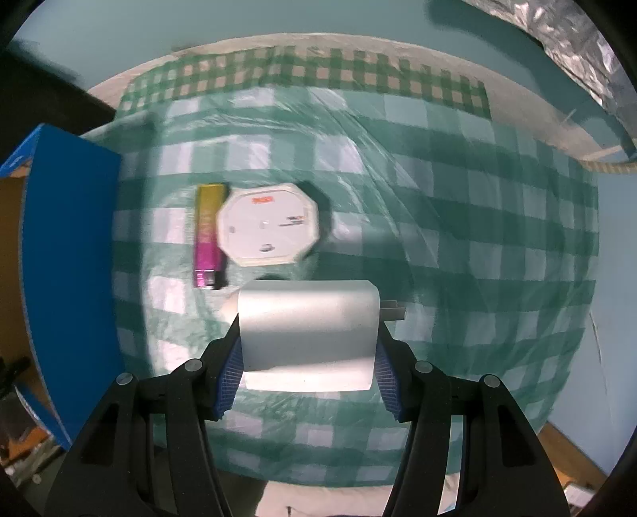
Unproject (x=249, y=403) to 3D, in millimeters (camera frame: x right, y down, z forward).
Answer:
(-52, 129, 184)

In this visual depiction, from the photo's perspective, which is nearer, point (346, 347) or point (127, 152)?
point (346, 347)

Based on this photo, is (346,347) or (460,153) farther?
(460,153)

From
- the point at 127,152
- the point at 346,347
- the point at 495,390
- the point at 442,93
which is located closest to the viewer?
the point at 495,390

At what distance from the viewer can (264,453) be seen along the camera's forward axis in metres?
0.19

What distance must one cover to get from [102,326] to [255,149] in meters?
0.22

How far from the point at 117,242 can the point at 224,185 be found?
132 mm

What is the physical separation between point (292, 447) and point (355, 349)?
0.552ft

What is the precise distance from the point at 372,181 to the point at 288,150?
2.63 inches

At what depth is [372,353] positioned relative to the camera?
10.1cm

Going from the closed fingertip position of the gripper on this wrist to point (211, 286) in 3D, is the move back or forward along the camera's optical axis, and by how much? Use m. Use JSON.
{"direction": "forward", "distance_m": 0.043}

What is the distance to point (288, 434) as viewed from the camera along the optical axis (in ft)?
0.60

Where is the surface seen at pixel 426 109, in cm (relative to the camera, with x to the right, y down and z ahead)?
(9.9, -12.5, 16.1)

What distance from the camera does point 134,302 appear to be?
0.621 ft

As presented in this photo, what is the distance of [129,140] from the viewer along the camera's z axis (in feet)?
0.60

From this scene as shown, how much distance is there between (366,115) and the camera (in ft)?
0.55

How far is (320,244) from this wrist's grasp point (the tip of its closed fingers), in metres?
0.07

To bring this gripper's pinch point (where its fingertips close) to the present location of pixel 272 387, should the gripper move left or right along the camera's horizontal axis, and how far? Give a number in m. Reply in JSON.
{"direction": "left", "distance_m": 0.018}

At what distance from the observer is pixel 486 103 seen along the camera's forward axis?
15.4 cm

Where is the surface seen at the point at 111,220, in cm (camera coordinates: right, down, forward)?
(-19.6, -3.7, 18.5)

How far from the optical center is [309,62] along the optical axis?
0.546 ft

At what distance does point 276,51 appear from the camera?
0.17 meters

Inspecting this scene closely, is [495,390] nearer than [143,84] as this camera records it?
Yes

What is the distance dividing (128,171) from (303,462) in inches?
13.37

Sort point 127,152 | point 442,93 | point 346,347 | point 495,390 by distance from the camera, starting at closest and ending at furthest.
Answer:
1. point 495,390
2. point 346,347
3. point 442,93
4. point 127,152

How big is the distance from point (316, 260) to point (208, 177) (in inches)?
4.30

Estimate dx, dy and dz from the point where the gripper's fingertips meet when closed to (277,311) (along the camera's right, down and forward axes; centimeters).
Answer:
(-1.4, -1.4, -2.9)
